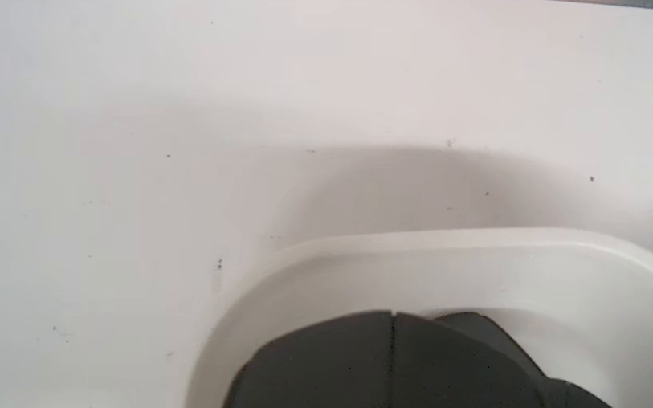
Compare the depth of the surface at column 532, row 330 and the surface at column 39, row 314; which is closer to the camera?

the surface at column 532, row 330

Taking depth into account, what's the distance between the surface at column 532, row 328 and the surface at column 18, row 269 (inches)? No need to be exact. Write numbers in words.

eight inches

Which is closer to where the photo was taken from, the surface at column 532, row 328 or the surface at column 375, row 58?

the surface at column 532, row 328

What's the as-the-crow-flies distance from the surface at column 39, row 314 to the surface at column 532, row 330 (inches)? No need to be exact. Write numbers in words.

seven inches

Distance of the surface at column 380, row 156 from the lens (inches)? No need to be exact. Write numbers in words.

ten inches

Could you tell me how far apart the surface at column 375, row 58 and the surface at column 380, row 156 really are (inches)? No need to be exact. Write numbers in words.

two inches

